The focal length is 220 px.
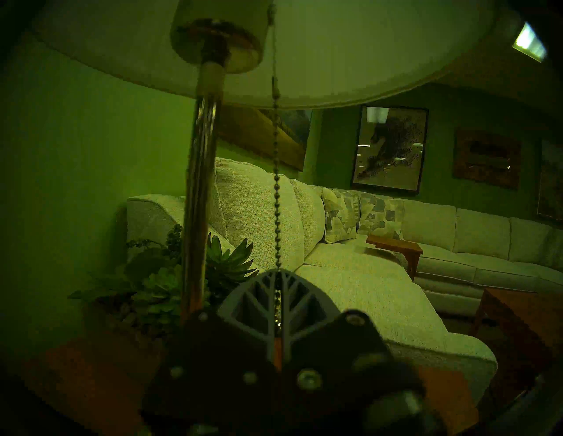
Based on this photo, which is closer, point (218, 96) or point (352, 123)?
point (218, 96)

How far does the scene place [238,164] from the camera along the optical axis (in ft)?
2.175

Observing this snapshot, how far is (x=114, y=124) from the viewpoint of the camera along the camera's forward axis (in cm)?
51.9

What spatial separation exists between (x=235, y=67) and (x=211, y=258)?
25.7 cm

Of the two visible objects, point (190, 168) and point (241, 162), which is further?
point (241, 162)

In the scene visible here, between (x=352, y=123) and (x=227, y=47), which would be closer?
(x=227, y=47)

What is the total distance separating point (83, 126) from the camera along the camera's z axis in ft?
1.453

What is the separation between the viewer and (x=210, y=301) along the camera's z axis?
0.274 metres

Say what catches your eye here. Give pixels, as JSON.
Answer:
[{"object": "string", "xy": [276, 182]}]

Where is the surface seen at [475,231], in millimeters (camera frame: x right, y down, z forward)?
(2044, 161, 1902)

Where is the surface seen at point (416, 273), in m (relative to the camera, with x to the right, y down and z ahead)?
(1.118, 0.461, 1.615)

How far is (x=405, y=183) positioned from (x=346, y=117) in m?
1.079

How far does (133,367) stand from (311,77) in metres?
0.378

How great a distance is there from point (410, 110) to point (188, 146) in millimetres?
2632

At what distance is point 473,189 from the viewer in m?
2.110

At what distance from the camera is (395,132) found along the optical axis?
7.814 ft

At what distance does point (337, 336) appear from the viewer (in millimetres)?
68

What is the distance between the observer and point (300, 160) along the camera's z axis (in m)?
2.015
